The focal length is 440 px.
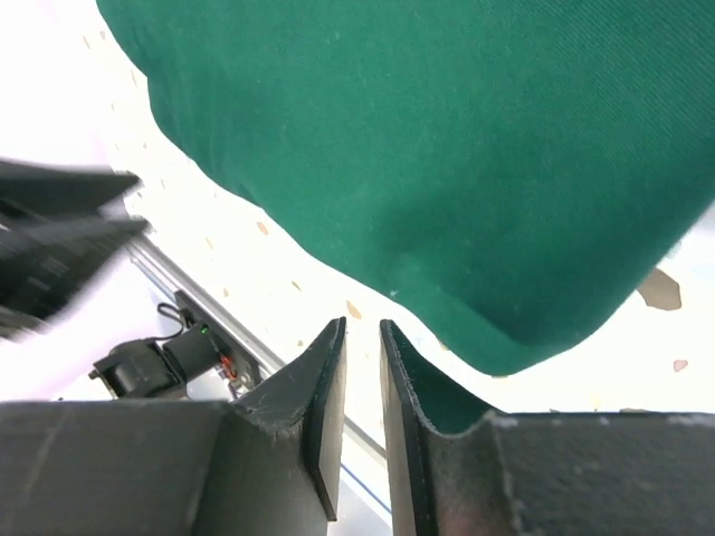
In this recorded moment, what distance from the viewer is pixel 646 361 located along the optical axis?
0.190 meters

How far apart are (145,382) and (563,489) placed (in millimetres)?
573

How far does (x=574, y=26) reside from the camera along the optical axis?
9.6cm

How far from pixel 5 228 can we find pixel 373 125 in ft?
0.632

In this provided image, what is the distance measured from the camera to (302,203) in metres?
0.195

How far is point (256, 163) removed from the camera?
212 mm

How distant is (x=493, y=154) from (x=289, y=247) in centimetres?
26.4

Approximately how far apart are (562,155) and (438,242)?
0.168 feet

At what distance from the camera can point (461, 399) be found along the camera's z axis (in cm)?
8.1

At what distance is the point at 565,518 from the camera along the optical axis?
2.9cm

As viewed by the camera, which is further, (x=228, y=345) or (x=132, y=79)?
(x=228, y=345)

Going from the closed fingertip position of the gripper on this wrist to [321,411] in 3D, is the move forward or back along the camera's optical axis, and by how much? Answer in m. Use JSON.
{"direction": "back", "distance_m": 0.076}

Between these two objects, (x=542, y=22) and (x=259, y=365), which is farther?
(x=259, y=365)

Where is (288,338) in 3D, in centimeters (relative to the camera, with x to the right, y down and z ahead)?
(-8.0, 6.6, 45.5)

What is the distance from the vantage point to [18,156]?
1.925 ft

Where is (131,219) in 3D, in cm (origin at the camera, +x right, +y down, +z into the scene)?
(-13.1, -3.1, 24.3)

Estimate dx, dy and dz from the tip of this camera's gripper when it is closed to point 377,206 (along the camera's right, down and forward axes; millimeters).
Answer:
(5, -43, 13)

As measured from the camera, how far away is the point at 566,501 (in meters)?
0.029

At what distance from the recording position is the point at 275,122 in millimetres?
188

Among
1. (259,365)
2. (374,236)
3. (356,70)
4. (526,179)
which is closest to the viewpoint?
(526,179)

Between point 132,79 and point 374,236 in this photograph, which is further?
point 132,79

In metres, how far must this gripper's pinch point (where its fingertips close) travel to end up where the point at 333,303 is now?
0.209

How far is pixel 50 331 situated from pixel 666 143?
2.900ft

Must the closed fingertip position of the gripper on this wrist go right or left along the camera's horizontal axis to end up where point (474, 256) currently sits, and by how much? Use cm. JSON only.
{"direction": "right", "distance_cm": 3.7}

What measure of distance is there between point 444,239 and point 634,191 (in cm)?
6.0

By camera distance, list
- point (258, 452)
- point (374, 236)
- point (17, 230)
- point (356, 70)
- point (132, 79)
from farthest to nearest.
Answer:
point (132, 79)
point (17, 230)
point (374, 236)
point (356, 70)
point (258, 452)

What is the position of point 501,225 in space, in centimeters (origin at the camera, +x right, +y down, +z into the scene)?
(4.0, -1.5, 13.2)
